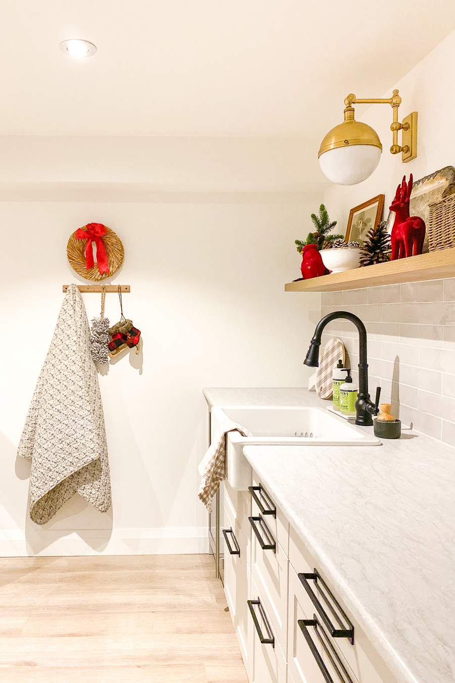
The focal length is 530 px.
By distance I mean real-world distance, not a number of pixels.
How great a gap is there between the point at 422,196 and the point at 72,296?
1.91m

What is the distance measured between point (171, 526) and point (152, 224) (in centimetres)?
174

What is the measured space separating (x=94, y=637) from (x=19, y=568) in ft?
2.71

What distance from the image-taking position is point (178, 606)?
2488 mm

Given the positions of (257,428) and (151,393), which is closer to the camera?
(257,428)

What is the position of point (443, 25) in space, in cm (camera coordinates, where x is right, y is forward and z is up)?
(67, 166, 98)

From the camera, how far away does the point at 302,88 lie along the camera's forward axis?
2.16m

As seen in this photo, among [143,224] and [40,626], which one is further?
[143,224]

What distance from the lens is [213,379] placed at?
3.10 m

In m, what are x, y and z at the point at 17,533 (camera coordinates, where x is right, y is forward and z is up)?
(-1.19, 3.03, -1.09)

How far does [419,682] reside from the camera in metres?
0.60

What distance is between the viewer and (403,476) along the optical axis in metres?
1.39

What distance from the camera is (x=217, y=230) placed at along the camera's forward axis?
10.0 feet

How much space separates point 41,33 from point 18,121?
2.93 ft

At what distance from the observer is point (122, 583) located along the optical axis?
2707 millimetres

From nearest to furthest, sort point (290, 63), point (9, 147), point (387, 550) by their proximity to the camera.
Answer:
point (387, 550) → point (290, 63) → point (9, 147)

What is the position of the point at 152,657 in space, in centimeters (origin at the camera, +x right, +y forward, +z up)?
(-30, 213, -126)

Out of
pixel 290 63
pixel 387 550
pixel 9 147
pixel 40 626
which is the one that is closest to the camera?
pixel 387 550

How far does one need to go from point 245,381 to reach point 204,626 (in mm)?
1287

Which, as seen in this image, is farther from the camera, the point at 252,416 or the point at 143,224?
the point at 143,224

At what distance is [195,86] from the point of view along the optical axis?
216 centimetres

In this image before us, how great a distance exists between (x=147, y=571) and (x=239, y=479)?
4.62 feet

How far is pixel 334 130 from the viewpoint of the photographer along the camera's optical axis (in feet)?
5.85
